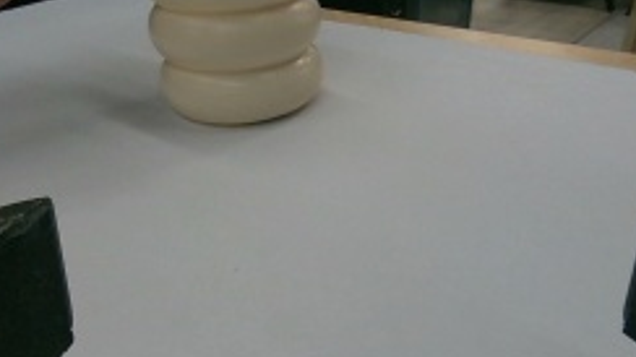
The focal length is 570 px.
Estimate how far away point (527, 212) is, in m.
0.247
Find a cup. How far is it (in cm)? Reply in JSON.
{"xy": [235, 24], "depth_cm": 30.4}
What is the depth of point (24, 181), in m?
0.296
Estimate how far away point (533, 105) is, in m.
0.343
